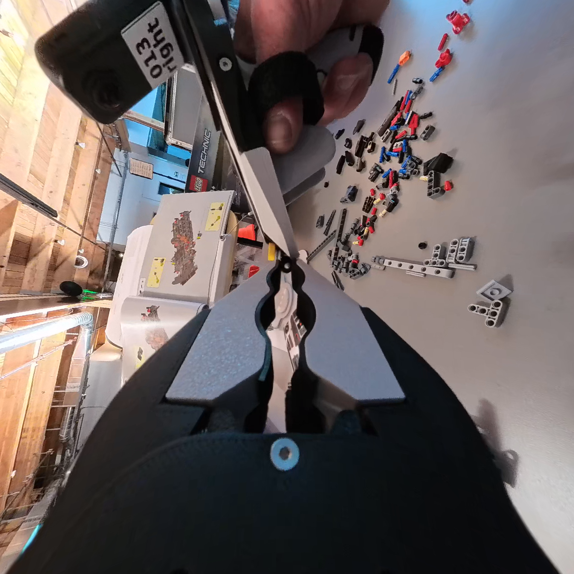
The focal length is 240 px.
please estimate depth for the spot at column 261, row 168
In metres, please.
It's 0.129 m away.
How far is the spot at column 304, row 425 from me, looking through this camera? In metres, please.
The depth is 0.073 m.
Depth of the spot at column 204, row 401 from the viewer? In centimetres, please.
Looks like 6.3 cm.
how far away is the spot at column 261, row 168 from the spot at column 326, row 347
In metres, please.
Approximately 0.101 m.
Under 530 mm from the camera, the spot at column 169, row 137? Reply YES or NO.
NO
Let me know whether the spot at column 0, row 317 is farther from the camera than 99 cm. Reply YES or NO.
YES
